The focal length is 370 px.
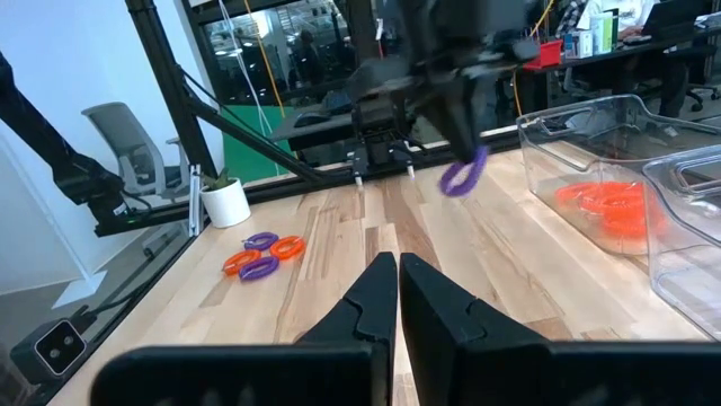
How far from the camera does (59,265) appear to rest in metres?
2.515

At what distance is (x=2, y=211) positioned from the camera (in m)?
2.343

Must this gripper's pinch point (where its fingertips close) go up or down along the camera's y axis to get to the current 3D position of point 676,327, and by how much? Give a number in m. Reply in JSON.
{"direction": "down", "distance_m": 0.074}

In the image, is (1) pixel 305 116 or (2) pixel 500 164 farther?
(1) pixel 305 116

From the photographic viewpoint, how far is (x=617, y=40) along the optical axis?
83.86 inches

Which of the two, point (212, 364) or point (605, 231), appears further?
point (605, 231)

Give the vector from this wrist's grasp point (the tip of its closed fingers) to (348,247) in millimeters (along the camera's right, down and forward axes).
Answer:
(-32, 41, 400)

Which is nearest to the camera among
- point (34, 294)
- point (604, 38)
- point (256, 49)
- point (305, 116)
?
point (305, 116)

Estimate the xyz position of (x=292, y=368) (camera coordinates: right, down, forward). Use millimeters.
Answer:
(-7, 16, 35)

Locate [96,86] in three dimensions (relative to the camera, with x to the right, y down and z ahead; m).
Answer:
(-1.989, -0.874, 2.694)

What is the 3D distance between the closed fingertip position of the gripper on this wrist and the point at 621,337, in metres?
0.262

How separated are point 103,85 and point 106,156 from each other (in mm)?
541

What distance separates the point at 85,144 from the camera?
2.587 meters

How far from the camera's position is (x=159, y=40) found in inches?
24.56

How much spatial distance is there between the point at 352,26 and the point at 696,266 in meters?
0.543

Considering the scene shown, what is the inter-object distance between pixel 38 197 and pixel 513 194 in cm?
292.6

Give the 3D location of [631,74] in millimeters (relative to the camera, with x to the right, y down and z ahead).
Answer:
(1665, -805, 2265)

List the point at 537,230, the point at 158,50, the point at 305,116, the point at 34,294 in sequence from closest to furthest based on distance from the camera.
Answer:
the point at 537,230
the point at 158,50
the point at 305,116
the point at 34,294

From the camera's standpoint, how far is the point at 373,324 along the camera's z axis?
0.064 m

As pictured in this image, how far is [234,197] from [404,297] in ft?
2.083

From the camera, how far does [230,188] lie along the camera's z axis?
2.192ft

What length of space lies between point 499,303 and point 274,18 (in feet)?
11.546

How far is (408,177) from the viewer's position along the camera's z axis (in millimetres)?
720

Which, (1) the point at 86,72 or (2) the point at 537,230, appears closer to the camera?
(2) the point at 537,230

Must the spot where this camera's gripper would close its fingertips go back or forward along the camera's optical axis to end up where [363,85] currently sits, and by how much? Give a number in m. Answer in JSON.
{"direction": "forward", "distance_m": 0.176}

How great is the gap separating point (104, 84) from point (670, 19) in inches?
149.99

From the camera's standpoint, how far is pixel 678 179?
0.293 meters
